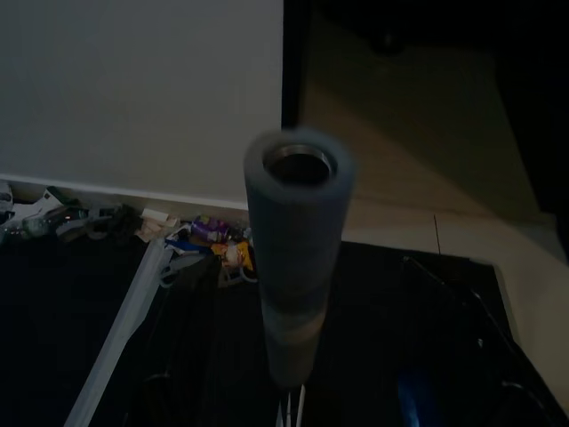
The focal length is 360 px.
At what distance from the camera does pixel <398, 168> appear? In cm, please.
78.1 centimetres.

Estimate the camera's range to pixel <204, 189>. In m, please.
0.596 metres.

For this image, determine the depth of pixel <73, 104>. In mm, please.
484 millimetres.

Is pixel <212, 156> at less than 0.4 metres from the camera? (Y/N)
N.

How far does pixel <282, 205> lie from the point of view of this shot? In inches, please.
2.8 inches.

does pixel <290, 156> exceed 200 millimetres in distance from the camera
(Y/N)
N.

